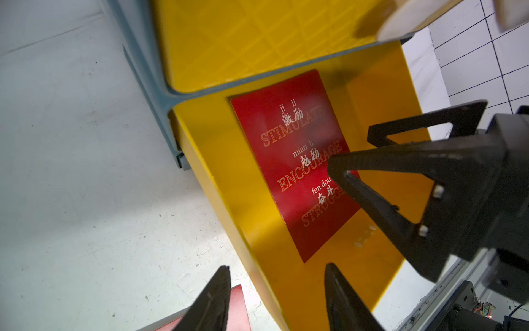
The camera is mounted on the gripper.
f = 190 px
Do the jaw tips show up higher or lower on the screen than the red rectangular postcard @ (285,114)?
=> Lower.
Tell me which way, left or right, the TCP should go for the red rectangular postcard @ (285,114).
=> Right.
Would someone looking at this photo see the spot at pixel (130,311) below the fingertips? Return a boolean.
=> True.
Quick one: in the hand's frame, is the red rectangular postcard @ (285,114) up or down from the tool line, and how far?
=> Up: 5.3 cm.
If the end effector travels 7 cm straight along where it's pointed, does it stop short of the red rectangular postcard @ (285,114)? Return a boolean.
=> True
